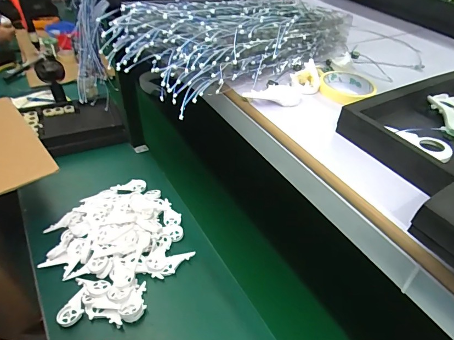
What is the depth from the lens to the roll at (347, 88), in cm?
48.1
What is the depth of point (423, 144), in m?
0.372
